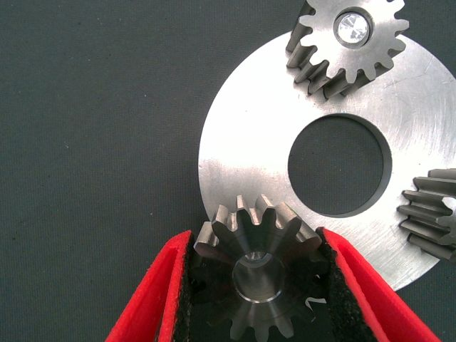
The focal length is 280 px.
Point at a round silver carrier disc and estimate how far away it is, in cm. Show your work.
Position in the image: (260, 112)
Opposite edges: (204, 125), (432, 168)
Span in pixels = √((432 - 204)² + (168 - 125)²) = 232 px
Actual span ≈ 11.2 cm
Distance = focal length × actual span / span in pixels = 280 × 11.2 / 232 = 13.5 cm
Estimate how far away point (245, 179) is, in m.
0.13
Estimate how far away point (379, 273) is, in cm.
13.4
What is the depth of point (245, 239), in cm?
8.1
